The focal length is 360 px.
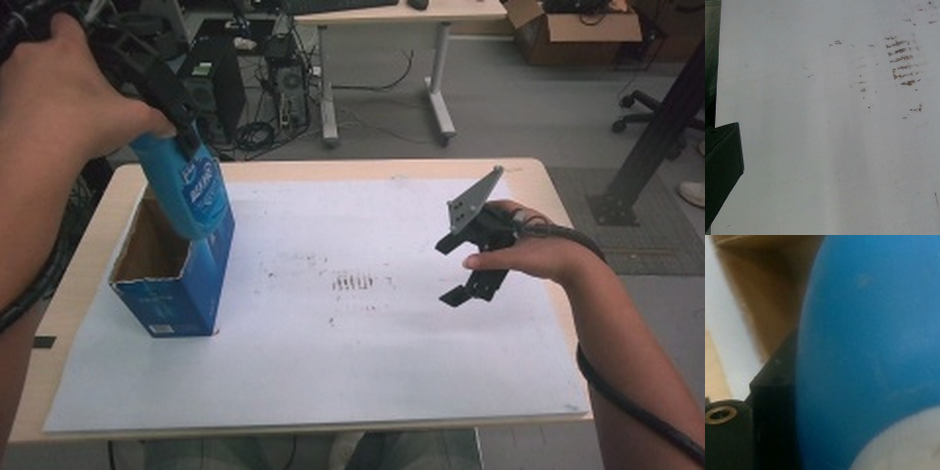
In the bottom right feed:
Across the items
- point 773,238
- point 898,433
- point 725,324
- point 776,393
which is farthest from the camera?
point 725,324

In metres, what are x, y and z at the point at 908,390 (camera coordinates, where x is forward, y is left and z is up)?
(0.065, -0.016, -0.007)

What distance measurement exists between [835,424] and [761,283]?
11.03 inches

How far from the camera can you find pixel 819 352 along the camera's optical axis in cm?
7.6

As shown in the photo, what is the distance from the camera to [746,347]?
1.532 ft

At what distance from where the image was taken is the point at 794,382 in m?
0.083

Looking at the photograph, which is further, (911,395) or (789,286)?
(789,286)

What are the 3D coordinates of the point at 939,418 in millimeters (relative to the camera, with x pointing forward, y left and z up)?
(59, -20, -11)

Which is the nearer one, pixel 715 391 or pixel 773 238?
pixel 773 238

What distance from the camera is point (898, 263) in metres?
0.071

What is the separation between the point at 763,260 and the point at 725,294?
4.66 inches

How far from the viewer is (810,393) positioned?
7.7 cm

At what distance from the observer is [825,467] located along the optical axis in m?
0.074

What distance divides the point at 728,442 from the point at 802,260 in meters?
0.376

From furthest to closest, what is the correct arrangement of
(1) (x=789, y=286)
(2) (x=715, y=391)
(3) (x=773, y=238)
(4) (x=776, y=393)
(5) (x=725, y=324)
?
(2) (x=715, y=391) > (5) (x=725, y=324) > (1) (x=789, y=286) > (3) (x=773, y=238) > (4) (x=776, y=393)

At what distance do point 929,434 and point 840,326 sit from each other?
1.13 inches

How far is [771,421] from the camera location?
8.4 centimetres

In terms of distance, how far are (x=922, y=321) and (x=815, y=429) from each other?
0.102 feet

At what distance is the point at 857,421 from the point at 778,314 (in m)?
0.286

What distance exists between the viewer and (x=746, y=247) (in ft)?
1.066

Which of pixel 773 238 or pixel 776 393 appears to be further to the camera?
pixel 773 238

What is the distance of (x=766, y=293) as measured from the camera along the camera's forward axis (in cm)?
33.9

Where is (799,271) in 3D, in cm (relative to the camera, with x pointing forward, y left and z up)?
(42.8, 2.6, 9.5)
